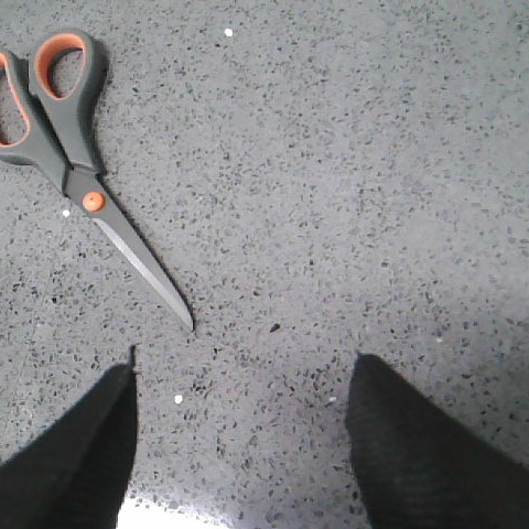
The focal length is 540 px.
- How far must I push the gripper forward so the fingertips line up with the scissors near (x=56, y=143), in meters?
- 0.182 meters
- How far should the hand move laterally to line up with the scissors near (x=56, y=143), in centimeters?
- left: 9.4 centimeters
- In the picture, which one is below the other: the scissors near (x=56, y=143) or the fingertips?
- the fingertips
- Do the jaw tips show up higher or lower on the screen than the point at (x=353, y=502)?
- higher
